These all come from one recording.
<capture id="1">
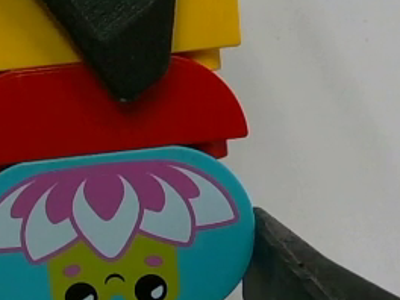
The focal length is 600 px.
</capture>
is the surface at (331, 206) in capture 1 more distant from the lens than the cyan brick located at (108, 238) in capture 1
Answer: yes
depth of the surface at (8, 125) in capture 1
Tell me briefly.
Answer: Close to 11.8 cm.
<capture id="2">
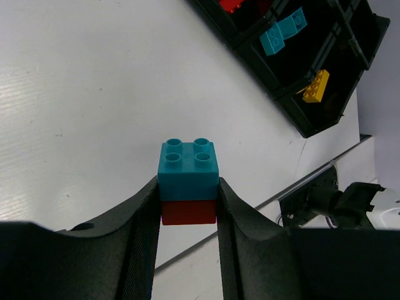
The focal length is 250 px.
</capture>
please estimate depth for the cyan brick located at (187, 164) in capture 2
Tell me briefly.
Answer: 13.0 cm or so.
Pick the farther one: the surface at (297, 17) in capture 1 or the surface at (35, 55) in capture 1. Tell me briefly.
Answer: That would be the surface at (297, 17) in capture 1.
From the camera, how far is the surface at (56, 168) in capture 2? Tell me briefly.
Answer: 29.8 cm.
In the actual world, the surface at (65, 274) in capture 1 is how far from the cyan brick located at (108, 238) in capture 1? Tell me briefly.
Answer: My estimate is 1.2 cm.
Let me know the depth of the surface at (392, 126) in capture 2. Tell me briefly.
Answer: Estimated at 62.0 cm.
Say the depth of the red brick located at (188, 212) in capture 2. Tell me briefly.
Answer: Somewhere near 13.8 cm.
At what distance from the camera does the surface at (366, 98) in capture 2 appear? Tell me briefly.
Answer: Roughly 64.2 cm.
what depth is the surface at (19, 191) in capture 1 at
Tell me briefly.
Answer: Estimated at 11.8 cm.
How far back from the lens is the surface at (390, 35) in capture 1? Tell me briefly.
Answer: I'd estimate 46.3 cm.
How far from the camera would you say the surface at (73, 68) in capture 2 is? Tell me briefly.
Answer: The depth is 29.4 cm.
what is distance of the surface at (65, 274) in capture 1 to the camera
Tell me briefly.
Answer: Depth: 12.1 cm.
